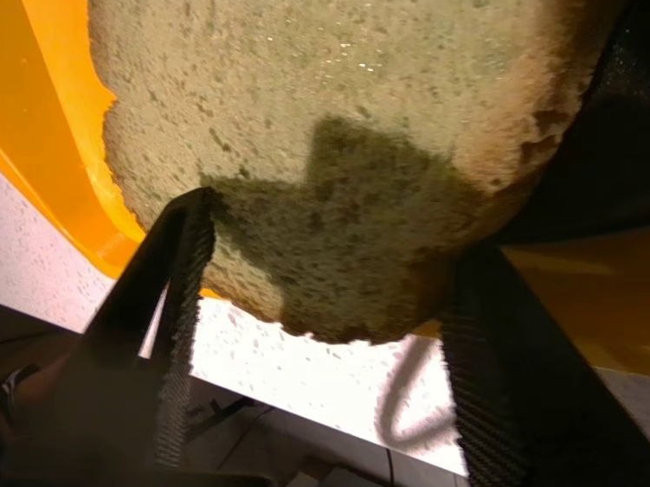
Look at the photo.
(1) So how far away from us is the bread seen at [333, 103] in this picture in mm?
Solution: 97 millimeters.
(2) So how far away from us is the point at [324, 48] in this picture in mm?
Solution: 93 millimeters.
(3) So how far away from us is the point at [252, 89] in this picture in mm?
Solution: 103 millimeters.
(4) So how far away from us is the point at [366, 410] in this picture in mm?
Solution: 171 millimeters.
(5) So how far away from us is the point at [240, 163] in this picture in mm?
Solution: 109 millimeters.
(6) So how far away from us is the point at [312, 456] in this picture in mm?
Solution: 1469 millimeters.
(7) How far is the bread seen at [333, 103] away from the point at [252, 89] in mm?
Solution: 17 millimeters.
